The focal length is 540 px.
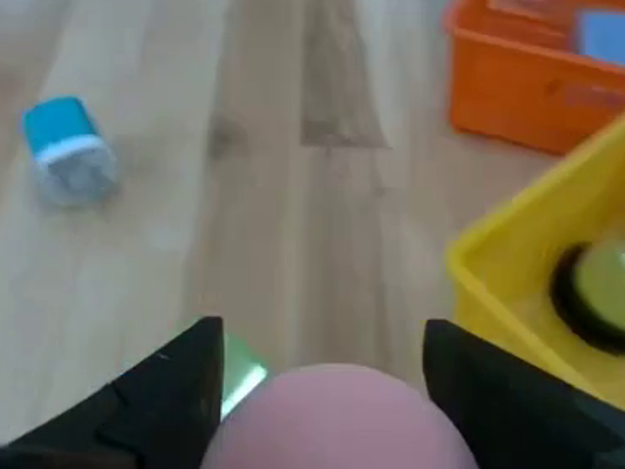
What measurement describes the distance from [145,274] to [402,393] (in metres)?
0.148

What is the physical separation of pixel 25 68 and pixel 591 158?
264 millimetres

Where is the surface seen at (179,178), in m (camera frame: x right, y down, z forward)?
(-0.059, -0.025, 0.238)

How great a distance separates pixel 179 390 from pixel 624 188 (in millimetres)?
199

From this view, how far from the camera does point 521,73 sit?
0.218 m

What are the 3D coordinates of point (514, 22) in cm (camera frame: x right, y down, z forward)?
(10.8, -11.4, 30.1)

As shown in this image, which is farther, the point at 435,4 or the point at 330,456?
the point at 435,4

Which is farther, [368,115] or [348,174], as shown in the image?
[368,115]

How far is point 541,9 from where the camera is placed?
0.966 ft

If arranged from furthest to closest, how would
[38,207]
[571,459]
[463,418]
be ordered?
[38,207], [463,418], [571,459]

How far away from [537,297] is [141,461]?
18.5 centimetres

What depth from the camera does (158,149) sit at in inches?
9.68

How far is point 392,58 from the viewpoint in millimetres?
288

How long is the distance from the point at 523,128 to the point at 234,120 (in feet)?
0.428

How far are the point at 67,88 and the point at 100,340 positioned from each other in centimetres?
14.2

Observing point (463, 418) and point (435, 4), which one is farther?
point (435, 4)

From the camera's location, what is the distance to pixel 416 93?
274 mm

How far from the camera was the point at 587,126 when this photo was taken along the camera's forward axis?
9.10 inches

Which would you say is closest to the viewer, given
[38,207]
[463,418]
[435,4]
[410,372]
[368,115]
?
[463,418]

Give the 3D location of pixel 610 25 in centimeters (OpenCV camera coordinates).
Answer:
(13.6, -9.6, 25.9)

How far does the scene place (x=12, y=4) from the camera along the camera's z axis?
0.993 ft

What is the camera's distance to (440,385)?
0.096 m

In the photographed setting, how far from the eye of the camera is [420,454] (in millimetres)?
78
